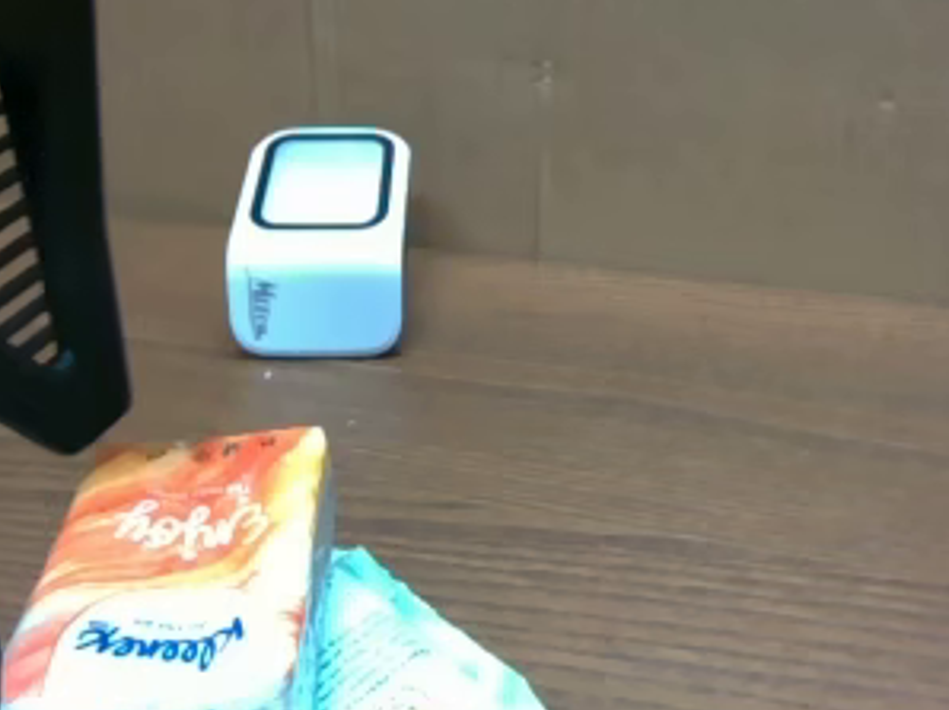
[request] Suppose I mirror this picture across its vertical axis. Would the packet seen at (160, 663) then appear on the left or right?
A. left B. right
[reply] B. right
[request] If one were laid flat on top of the other, which could end up completely hidden from above, the packet seen at (160, 663) or the small white box-shaped plastic scanner seen at (316, 240)?
A. the small white box-shaped plastic scanner B. the packet
[reply] B. the packet
